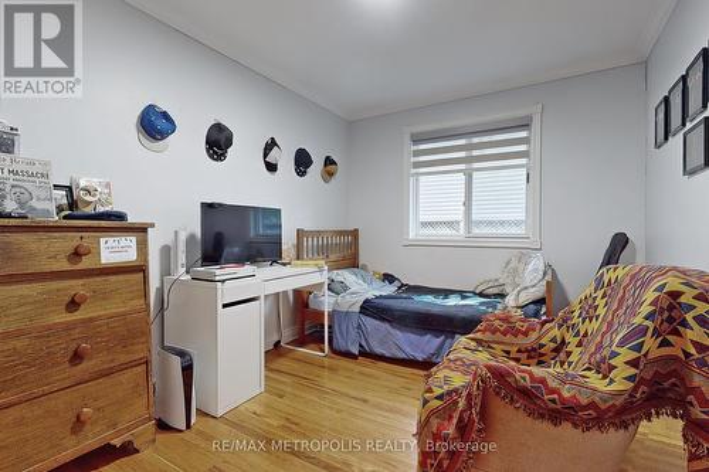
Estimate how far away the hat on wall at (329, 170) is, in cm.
372.1
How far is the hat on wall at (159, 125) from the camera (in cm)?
208.0
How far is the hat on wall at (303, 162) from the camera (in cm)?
332.8
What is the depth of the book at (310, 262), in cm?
281.8
